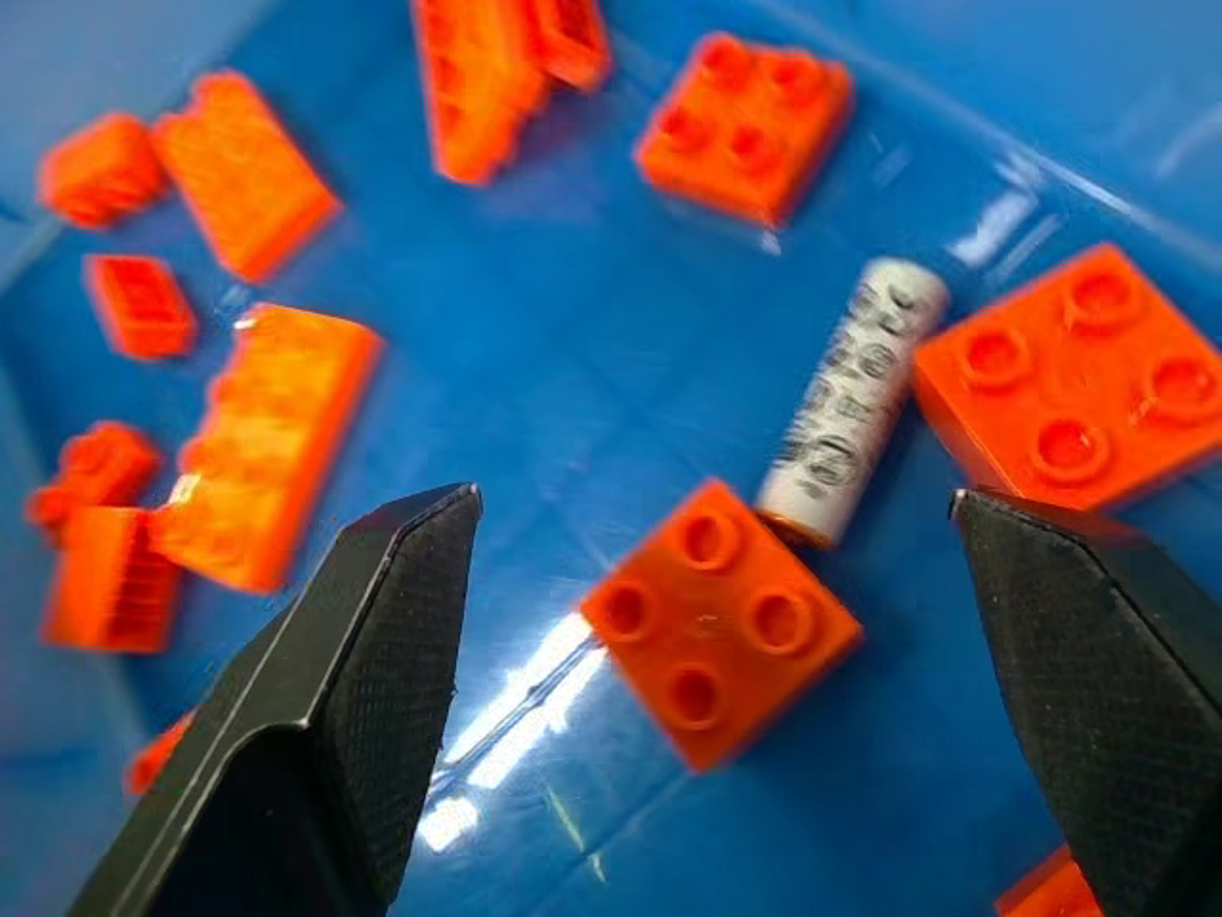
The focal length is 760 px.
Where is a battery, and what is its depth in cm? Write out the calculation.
Position in the image: (854, 396)
Endpoints: (792, 533), (916, 267)
Size in pixels = √((916 − 792)² + (533 − 267)²) = 293 px
Real size ≈ 5.0 cm
Distance = focal length × real size ÷ size in pixels = 760 × 5.0 ÷ 293 = 13.0 cm
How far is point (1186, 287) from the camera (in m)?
0.120
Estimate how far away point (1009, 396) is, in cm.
11.1
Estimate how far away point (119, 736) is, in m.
0.167
